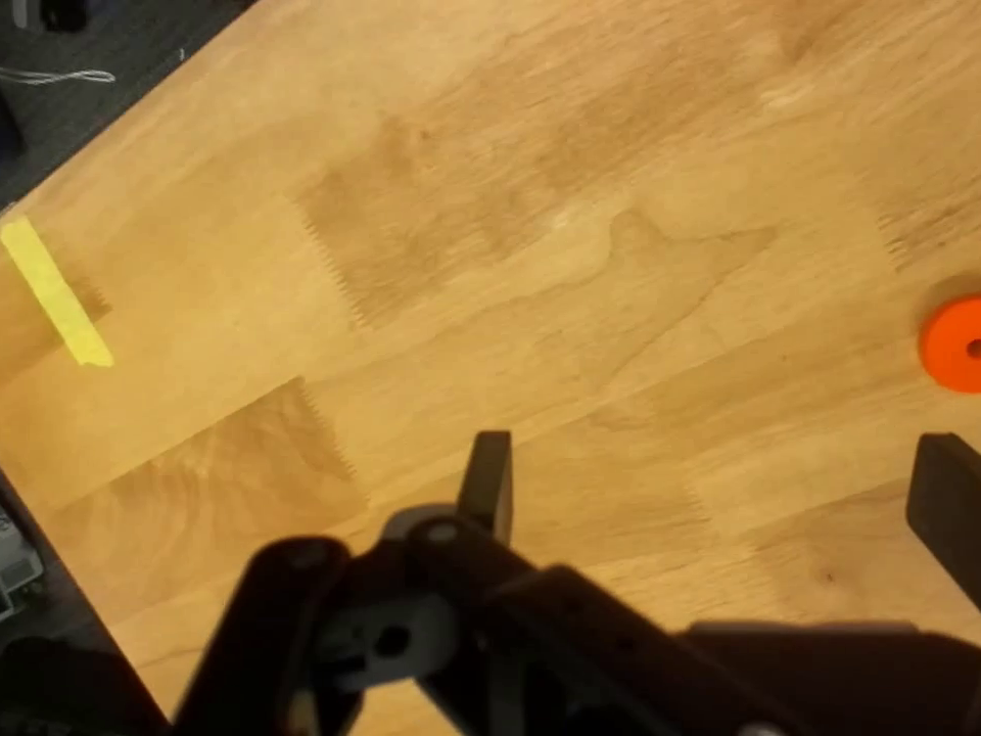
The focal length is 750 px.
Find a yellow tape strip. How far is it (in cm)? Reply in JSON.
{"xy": [56, 291], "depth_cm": 40.2}
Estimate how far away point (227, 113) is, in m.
0.34
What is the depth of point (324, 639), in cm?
9.4
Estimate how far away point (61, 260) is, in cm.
39.5
